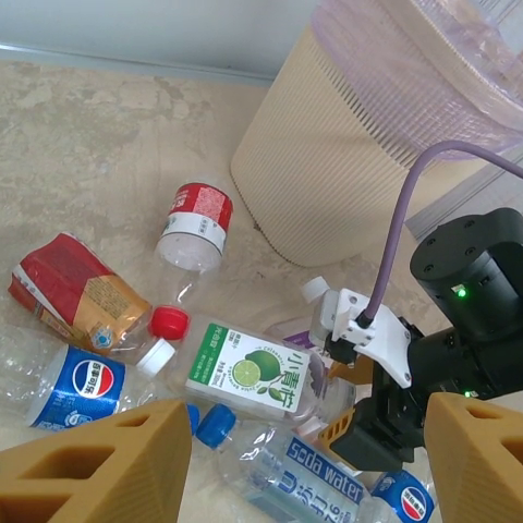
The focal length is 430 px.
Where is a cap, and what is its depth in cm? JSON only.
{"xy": [216, 425], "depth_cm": 33.3}
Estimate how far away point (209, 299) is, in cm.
44.2
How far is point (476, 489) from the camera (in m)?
0.068
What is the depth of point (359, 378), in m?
0.393
